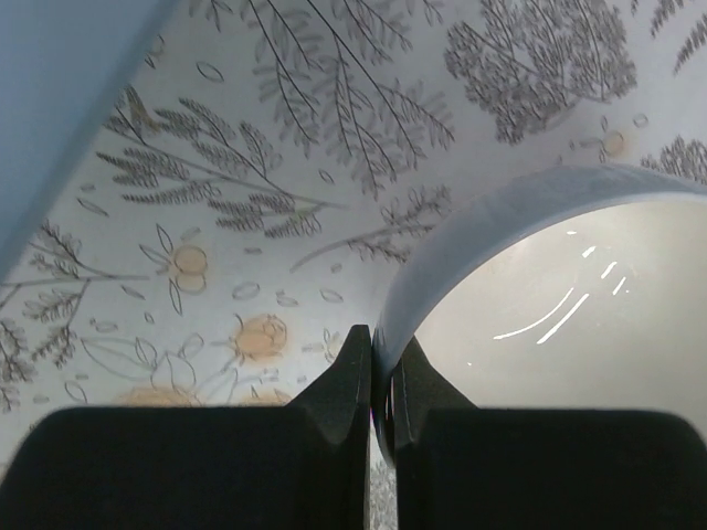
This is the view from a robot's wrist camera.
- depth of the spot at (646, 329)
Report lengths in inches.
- Maybe 6.0 in.
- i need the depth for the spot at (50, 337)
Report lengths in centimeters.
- It's about 16.9 cm away.
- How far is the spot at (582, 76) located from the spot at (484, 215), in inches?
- Approximately 3.8 in.
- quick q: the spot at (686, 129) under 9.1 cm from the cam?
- No
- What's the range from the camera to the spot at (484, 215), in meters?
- Roughly 0.108 m from the viewpoint.
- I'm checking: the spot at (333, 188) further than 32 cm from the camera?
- No
